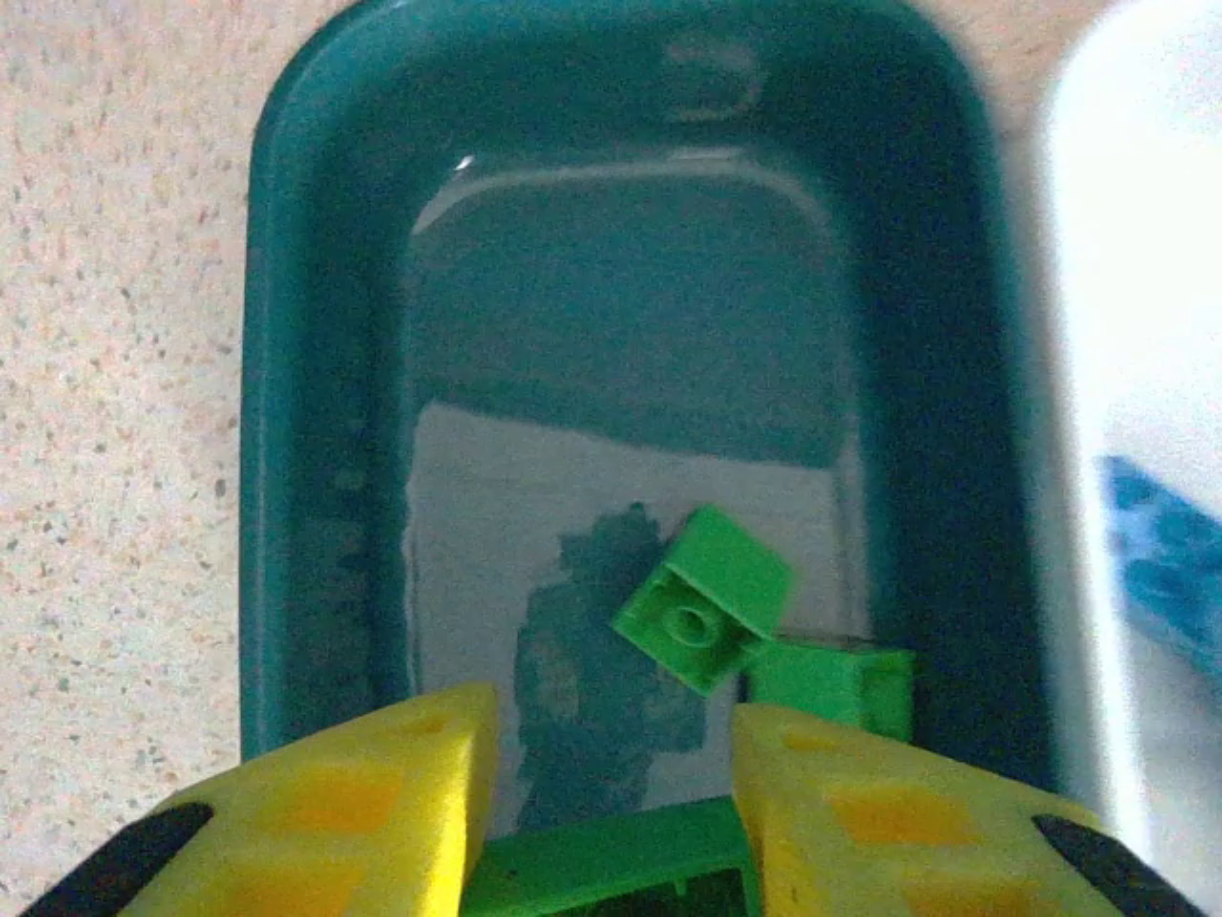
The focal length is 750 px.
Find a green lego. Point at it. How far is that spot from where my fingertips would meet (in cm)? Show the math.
Where the fingertips would meet: pixel (620, 730), depth ≈ 9.3 cm
Green lego: pixel (701, 616), depth ≈ 18.5 cm
Forward = object depth - fingertip depth = 18.5 - 9.3 = 9.2 cm
Right of the fingertips ≈ 2.1 cm
Down from the fingertips ≈ 0.5 cm
Total distance = √(forward² + right² + down²) = √(9.2² + 2.1² + 0.5²) = 9.4 cm
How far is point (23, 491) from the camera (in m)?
0.215
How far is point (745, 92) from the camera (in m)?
0.199
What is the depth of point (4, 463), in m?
0.216
